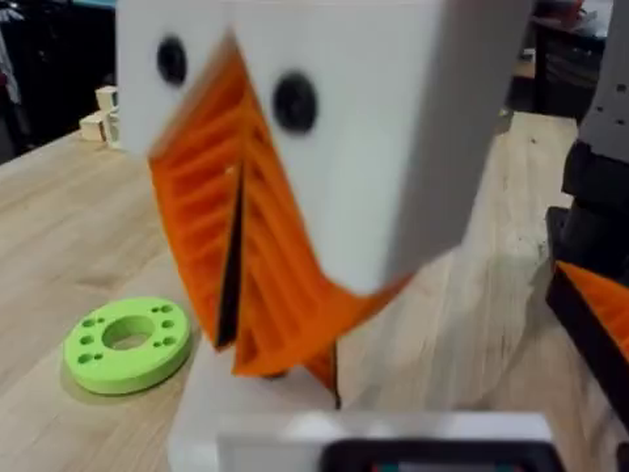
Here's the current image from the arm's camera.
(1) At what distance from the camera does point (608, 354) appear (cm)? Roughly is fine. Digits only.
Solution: 16
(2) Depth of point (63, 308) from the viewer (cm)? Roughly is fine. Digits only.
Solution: 42
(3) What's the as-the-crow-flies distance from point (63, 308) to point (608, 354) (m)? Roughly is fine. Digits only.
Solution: 0.41
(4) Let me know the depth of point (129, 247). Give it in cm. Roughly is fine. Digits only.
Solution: 49
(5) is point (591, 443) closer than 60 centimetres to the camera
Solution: Yes
